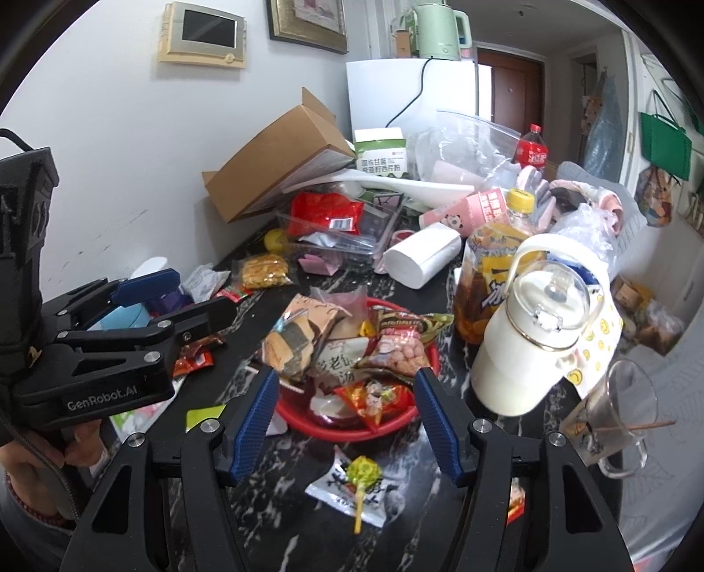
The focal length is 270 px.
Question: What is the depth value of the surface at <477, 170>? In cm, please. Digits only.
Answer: 47.2

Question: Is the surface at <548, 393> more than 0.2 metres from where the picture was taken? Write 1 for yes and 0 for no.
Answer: 1

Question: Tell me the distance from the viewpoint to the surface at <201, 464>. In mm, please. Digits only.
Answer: 57

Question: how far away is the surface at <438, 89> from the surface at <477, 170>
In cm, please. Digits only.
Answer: 45.5

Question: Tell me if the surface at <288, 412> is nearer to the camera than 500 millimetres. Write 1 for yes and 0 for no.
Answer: 1

